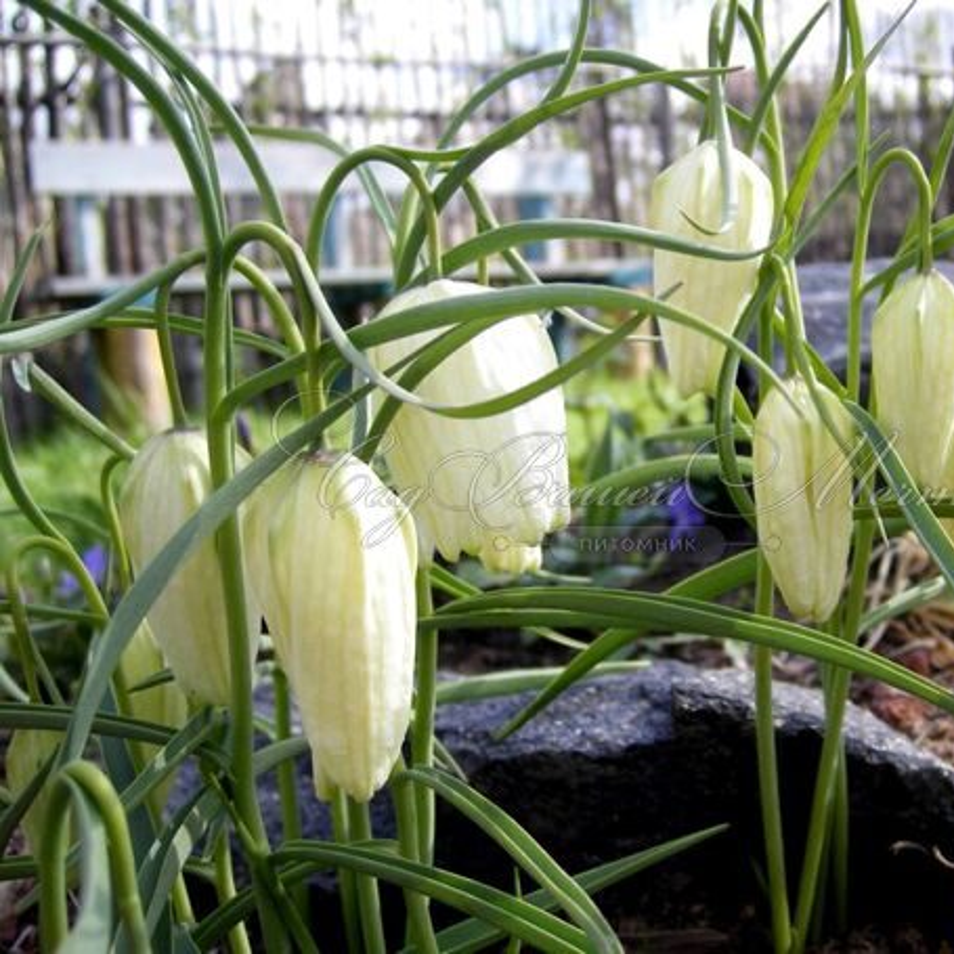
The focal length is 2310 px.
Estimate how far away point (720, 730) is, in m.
0.411
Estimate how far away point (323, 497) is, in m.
0.287
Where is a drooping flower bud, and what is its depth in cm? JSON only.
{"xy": [340, 611], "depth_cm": 28.7}
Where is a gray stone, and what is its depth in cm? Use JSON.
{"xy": [680, 789], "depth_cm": 41.4}
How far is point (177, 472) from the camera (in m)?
0.305
